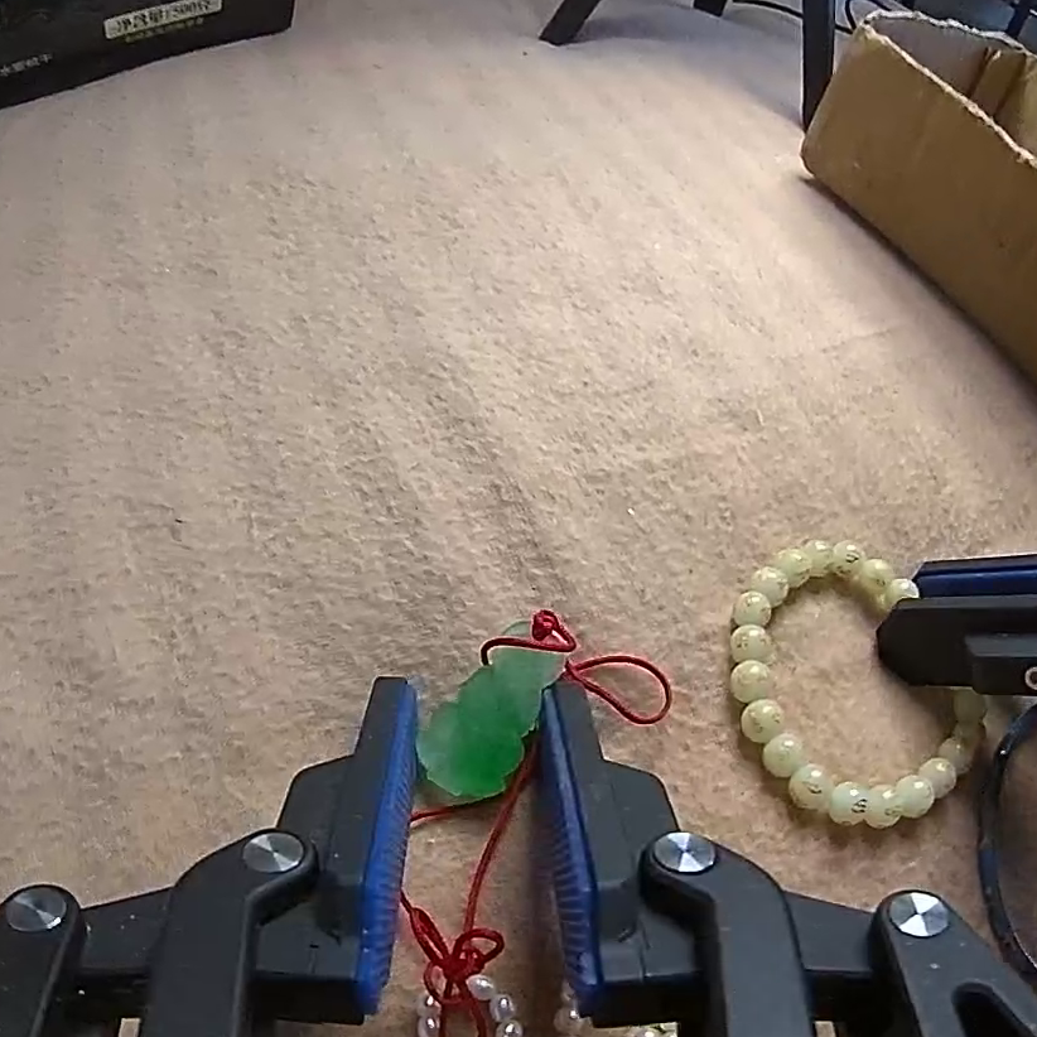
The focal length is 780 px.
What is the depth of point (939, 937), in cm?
6.0
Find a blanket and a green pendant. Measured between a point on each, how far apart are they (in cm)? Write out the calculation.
Blanket: pixel (91, 469), depth ≈ 14.2 cm
Green pendant: pixel (488, 722), depth ≈ 12.3 cm
Offset across the image ≈ 8.9 cm
Depth offset = 14.2 − 12.3 = 1.9 cm
Distance = √(offset across the image² + depth offset²) = √(8.9² + 1.9²) = 9.1 cm
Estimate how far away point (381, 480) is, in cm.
14.9
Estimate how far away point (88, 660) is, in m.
0.121
